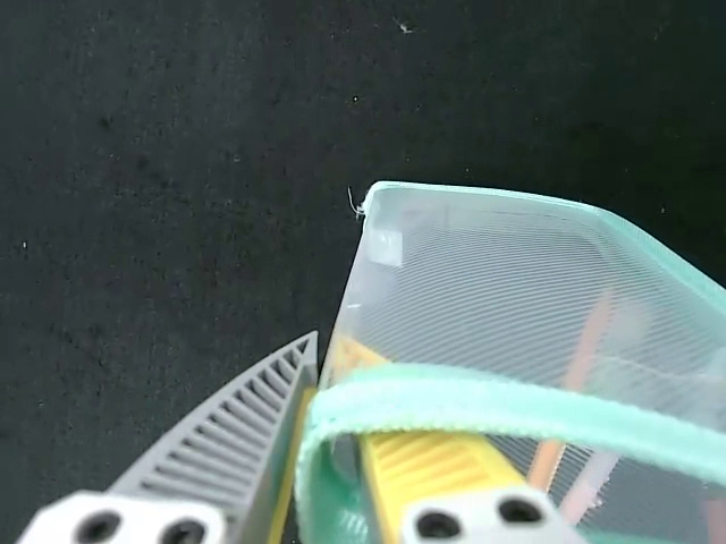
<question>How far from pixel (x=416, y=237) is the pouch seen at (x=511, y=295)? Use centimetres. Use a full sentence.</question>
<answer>Pixel (x=416, y=237) lies at a distance from the pouch seen at (x=511, y=295) of about 5.5 cm.</answer>
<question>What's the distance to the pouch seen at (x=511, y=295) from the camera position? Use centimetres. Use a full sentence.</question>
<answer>The pouch seen at (x=511, y=295) is at a depth of 25.6 cm.</answer>
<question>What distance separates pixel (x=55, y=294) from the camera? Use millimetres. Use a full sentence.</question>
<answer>Pixel (x=55, y=294) sits 280 mm from the camera.</answer>
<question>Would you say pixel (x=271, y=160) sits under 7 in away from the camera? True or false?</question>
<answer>false</answer>
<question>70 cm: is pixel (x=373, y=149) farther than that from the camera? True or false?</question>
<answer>false</answer>
